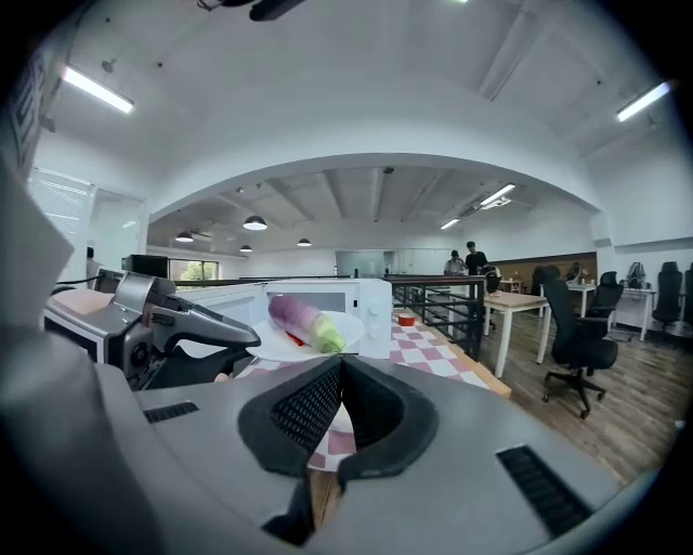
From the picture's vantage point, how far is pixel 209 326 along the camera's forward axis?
123mm

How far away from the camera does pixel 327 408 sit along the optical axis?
83 mm

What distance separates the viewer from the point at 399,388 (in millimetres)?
64

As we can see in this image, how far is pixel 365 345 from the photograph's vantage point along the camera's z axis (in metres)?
0.487

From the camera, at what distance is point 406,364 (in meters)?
0.452

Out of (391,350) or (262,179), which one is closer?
(391,350)

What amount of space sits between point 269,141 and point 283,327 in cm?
216.9

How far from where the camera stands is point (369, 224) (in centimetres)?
487.0

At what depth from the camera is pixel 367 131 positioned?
53.13 inches

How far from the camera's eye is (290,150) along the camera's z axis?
1.436 metres

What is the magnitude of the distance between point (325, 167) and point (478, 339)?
7.559 feet

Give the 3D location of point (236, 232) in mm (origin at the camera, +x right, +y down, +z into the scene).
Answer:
(-3550, -1429, 4809)

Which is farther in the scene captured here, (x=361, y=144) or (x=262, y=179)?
(x=262, y=179)

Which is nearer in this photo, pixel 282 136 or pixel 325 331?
pixel 325 331

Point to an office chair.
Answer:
[573,337]

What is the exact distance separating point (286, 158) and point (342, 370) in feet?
6.381

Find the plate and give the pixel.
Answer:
[349, 325]

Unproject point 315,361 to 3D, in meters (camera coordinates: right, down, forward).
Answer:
(-0.017, 0.054, 0.095)

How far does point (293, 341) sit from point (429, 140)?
205.5 centimetres
